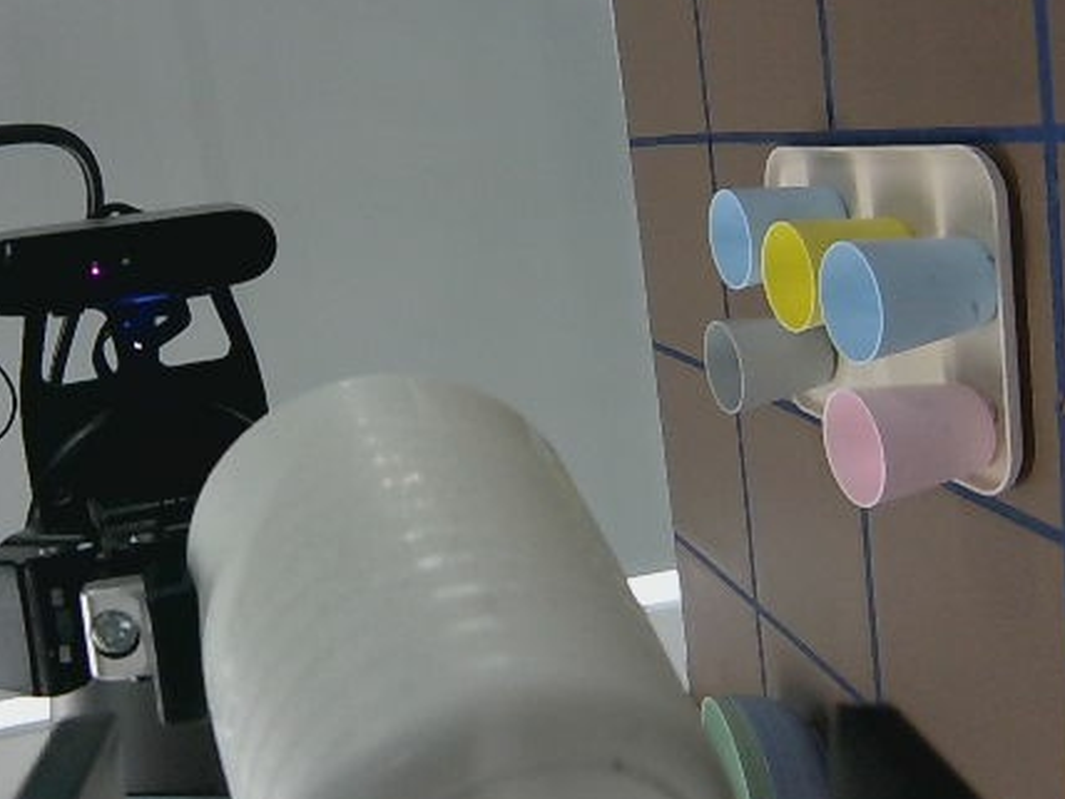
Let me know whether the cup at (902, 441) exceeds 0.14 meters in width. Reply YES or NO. NO
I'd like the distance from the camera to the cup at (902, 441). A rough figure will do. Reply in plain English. The camera sees the cup at (902, 441) at a depth of 71 centimeters.
